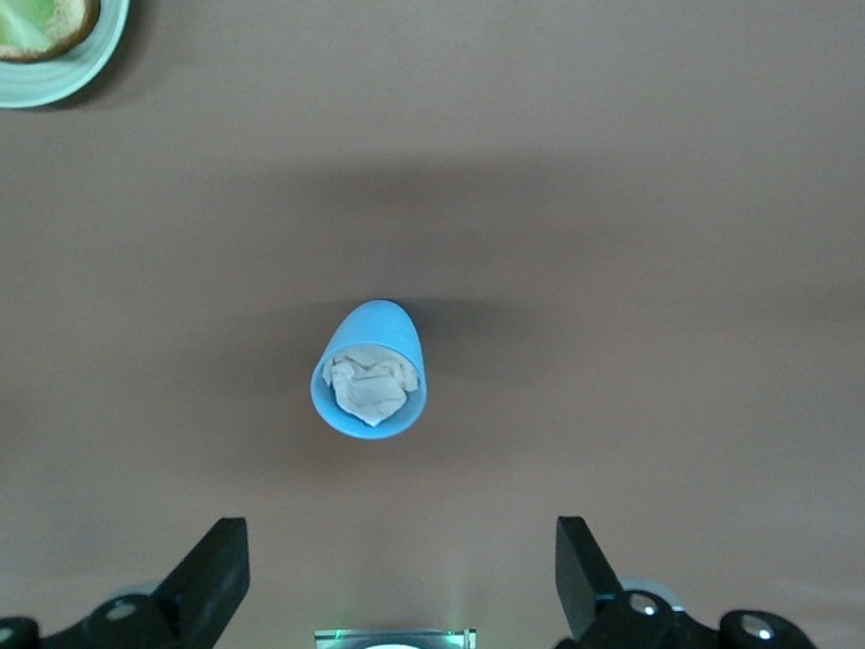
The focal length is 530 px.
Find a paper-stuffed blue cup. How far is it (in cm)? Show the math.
Location: (368, 388)
Edge pixels: (368, 302), (368, 438)
Size in pixels = 438 - 302 = 136 px
Actual size ≈ 10.7 cm
Depth = focal length * actual size / size in pixels = 530 * 10.7 / 136 = 41.7 cm
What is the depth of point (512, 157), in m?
0.393
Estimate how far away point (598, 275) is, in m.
0.435
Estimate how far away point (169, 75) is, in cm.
36.2
